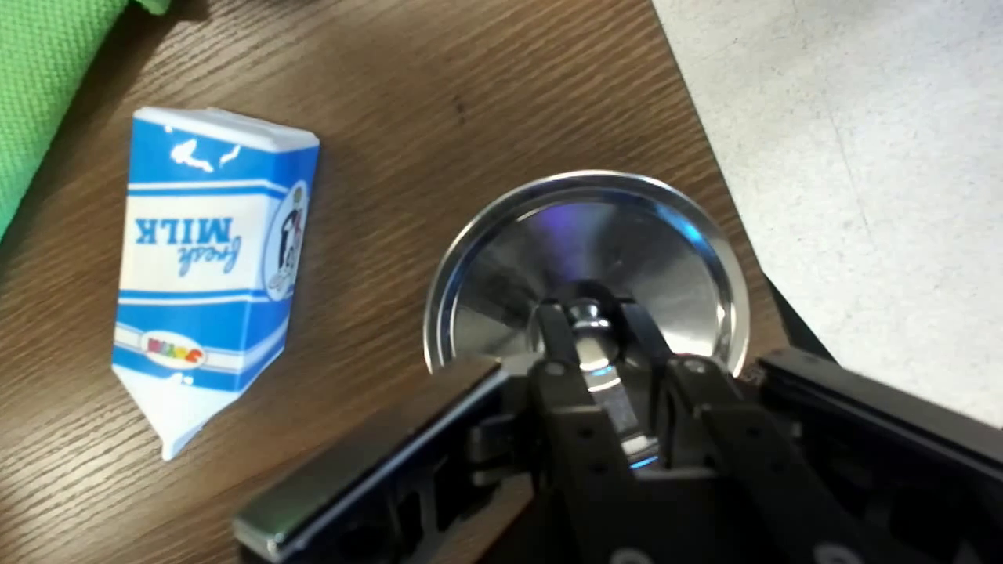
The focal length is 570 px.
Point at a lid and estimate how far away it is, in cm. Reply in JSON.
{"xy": [600, 225], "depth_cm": 17.5}
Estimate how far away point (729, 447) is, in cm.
9.4
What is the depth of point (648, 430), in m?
0.139
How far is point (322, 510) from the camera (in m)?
0.085
